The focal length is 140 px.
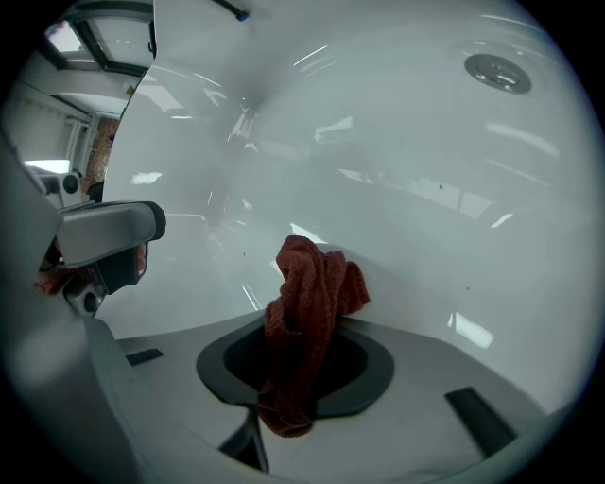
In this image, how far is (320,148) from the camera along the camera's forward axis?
0.493 feet

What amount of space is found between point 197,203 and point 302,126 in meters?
0.35

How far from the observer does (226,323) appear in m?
0.07

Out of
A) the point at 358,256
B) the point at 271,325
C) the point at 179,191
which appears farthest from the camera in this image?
the point at 179,191

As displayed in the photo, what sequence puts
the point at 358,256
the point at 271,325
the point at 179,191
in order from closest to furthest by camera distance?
1. the point at 271,325
2. the point at 358,256
3. the point at 179,191

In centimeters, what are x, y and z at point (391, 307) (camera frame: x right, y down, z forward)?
(6.9, 5.2, 9.1)

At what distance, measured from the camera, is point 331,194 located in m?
0.14

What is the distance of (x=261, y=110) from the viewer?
0.944ft

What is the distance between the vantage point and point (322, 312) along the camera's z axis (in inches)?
3.01

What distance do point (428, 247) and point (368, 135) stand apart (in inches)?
4.37

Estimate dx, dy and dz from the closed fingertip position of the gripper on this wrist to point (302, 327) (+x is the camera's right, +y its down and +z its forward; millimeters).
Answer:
(8, -1, -30)

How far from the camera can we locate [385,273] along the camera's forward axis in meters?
0.10

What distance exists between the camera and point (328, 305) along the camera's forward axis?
0.257 ft

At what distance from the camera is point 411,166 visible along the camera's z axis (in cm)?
8.6

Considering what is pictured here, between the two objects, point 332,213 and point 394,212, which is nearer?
point 394,212

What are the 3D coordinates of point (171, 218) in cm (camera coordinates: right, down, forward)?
(-36.1, -5.7, 31.8)

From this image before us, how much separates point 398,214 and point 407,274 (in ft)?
0.15

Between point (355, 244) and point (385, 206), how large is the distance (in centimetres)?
3.9

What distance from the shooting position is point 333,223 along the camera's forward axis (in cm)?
13.5

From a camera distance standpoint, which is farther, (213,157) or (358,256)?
(213,157)

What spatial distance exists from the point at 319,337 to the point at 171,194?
0.48m

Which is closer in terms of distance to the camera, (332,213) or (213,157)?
(332,213)

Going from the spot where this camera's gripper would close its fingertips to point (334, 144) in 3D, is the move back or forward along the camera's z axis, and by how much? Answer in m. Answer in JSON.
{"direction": "forward", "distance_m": 0.031}

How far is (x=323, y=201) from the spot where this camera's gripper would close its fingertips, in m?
0.10

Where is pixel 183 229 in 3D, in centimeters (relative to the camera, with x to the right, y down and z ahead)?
(-31.4, -2.7, 32.2)

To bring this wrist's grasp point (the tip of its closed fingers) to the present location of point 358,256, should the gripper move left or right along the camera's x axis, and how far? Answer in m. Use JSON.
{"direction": "right", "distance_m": 0.056}
